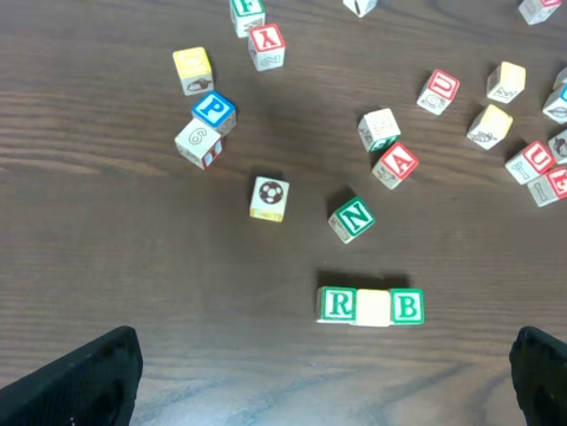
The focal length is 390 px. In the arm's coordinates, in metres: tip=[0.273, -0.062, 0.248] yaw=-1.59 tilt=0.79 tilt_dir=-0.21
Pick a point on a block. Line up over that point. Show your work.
Block: at (190, 59)
Spot straight below the gripper: (264, 339)
Gap right in the image ≈ -0.086 m
Gap up in the image ≈ 0.250 m
Image right, in the arm's axes = (cos(yaw), sin(yaw)) = (cos(-1.59), sin(-1.59)) = (-0.019, -1.000)
Image up, in the arm's axes = (-sin(yaw), cos(yaw)) = (1.000, -0.019)
Move = gap right · image right + gap up · image up = -0.086 · (-0.019, -1.000) + 0.250 · (1.000, -0.019) = (0.252, 0.081) m
Target = tip + move = (0.273, -0.062) + (0.252, 0.081) = (0.525, 0.019) m
Distance to move = √(0.252² + 0.081²) = 0.265 m
Lined up before the move (within 0.02 m)? 0.265 ≥ 0.02, so no
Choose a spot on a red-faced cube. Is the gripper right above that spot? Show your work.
Red-faced cube: at (397, 163)
Spot straight below the gripper: (264, 339)
Gap right in the image ≈ 0.116 m
Gap up in the image ≈ 0.162 m
Image right, in the arm's axes = (cos(yaw), sin(yaw)) = (cos(-1.59), sin(-1.59)) = (-0.019, -1.000)
Image up, in the arm's axes = (-sin(yaw), cos(yaw)) = (1.000, -0.019)
Move = gap right · image right + gap up · image up = 0.116 · (-0.019, -1.000) + 0.162 · (1.000, -0.019) = (0.160, -0.119) m
Target = tip + move = (0.273, -0.062) + (0.160, -0.119) = (0.433, -0.181) m
Distance to move = √(0.160² + (-0.119)²) = 0.199 m
Lined up (within 0.02 m)? 0.199 ≥ 0.02, so no
